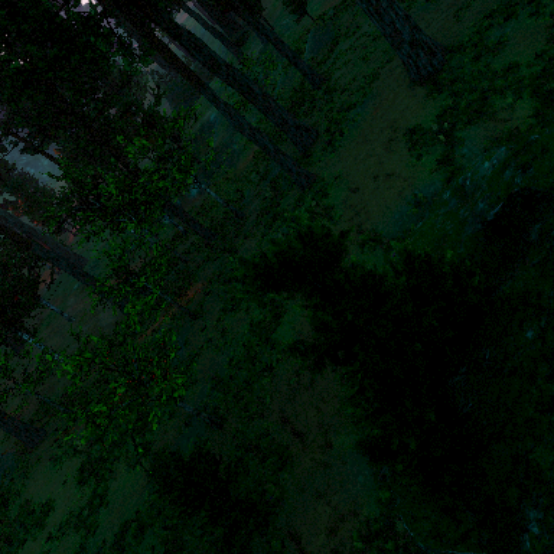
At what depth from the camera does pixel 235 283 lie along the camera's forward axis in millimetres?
20882

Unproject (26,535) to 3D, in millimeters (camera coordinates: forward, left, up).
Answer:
(21168, 10433, -10557)

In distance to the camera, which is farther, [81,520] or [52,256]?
[52,256]

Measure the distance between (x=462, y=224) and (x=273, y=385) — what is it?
8.44 metres

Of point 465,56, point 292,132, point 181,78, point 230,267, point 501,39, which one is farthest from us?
point 181,78

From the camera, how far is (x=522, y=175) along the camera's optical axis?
6.88 m

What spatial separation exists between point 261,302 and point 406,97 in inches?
380

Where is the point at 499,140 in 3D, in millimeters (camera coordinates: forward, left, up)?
(11993, -6020, 3716)

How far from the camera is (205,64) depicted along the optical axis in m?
19.4

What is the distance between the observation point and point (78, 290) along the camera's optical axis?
43649 millimetres

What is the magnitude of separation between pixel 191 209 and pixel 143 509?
25.6m

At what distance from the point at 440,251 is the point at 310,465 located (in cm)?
664

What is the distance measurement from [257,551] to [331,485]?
2.56 meters

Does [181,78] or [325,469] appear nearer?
[325,469]

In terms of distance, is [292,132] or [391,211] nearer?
[391,211]

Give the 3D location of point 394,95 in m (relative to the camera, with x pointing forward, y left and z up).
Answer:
(17.64, -4.73, 7.32)

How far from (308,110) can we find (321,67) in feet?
20.6

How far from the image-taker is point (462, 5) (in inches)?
687

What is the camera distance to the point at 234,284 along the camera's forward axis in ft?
68.6

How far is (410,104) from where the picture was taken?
54.3 ft

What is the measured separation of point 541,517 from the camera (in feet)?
15.0

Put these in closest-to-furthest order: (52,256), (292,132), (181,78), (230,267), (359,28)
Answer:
(292,132)
(230,267)
(359,28)
(52,256)
(181,78)

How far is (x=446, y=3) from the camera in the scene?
737 inches
